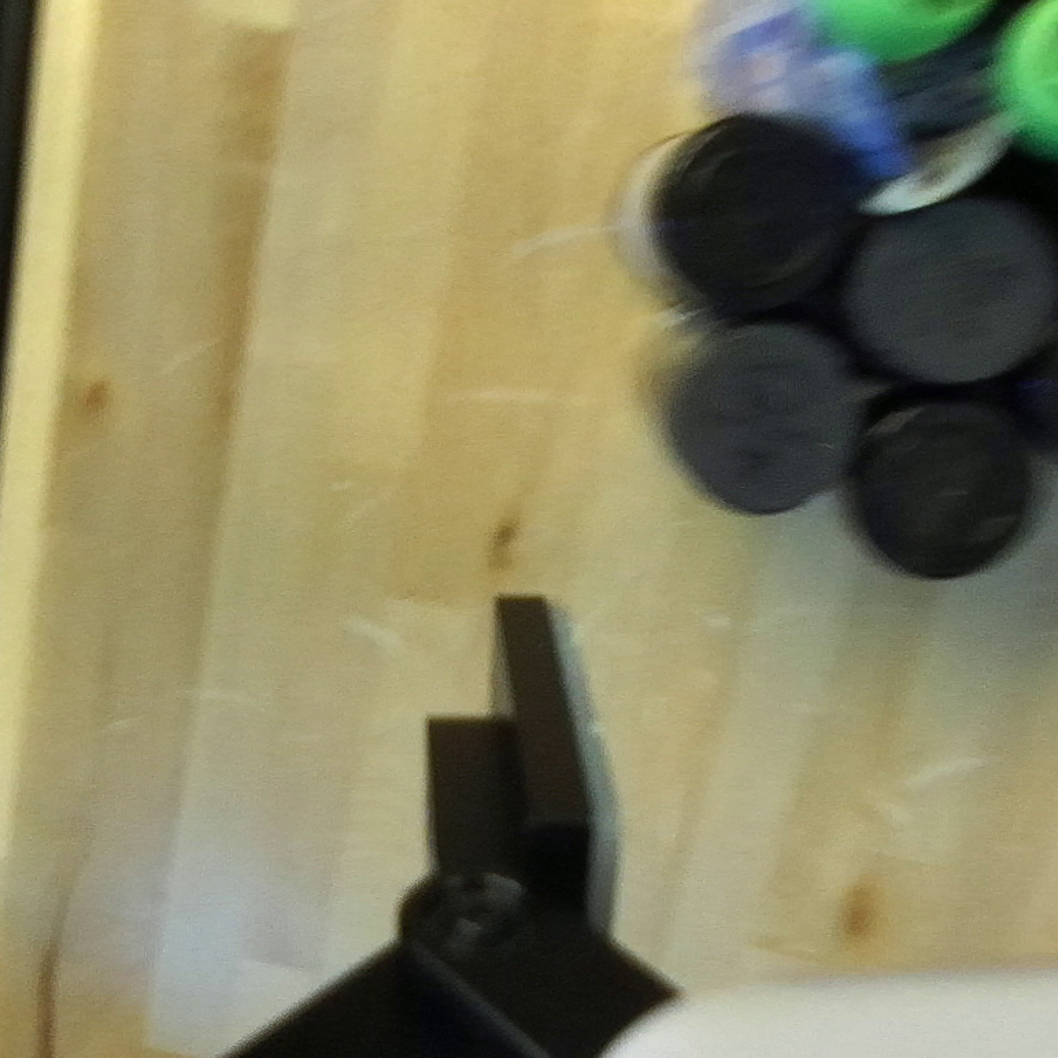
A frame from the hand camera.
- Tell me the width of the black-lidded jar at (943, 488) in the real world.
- ~43 millimeters
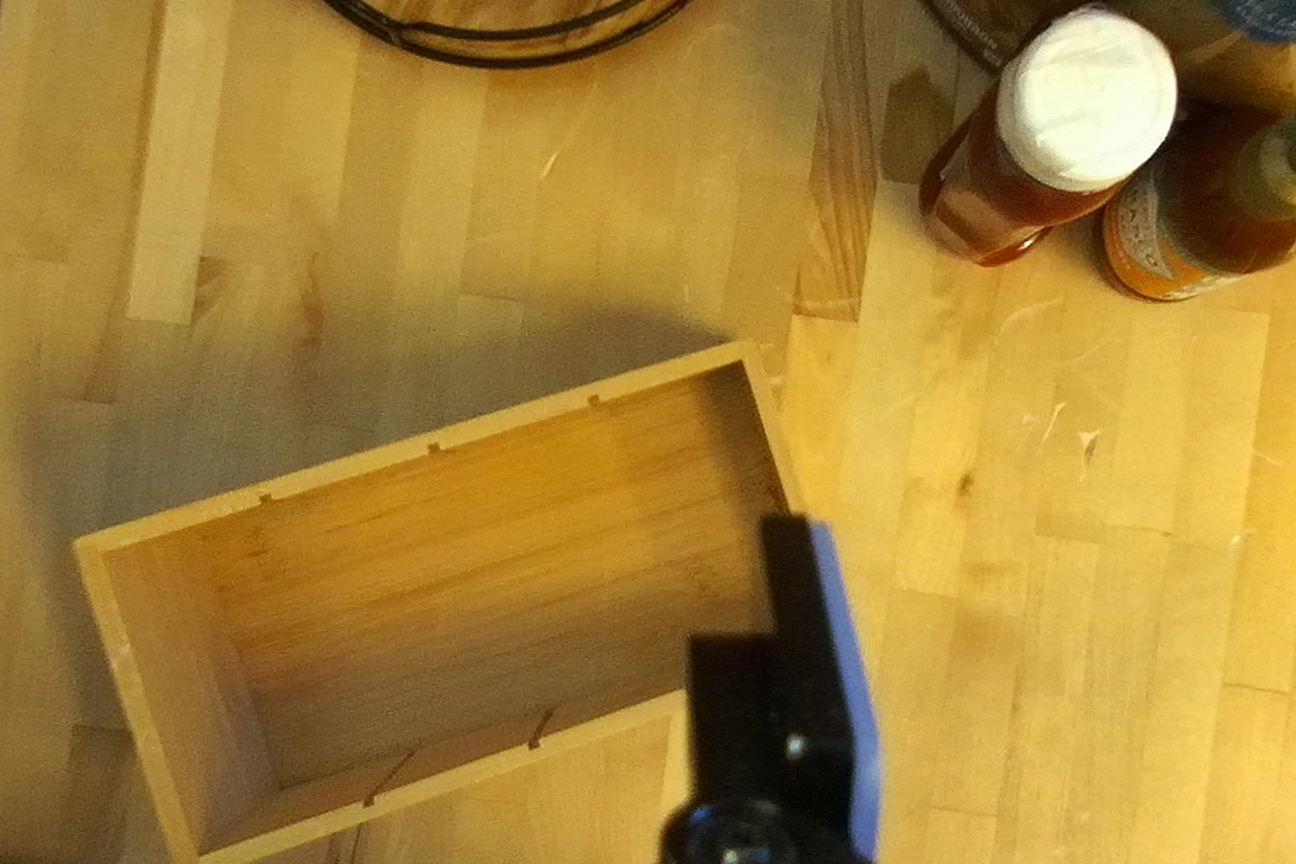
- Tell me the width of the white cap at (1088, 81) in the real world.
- ~58 millimeters
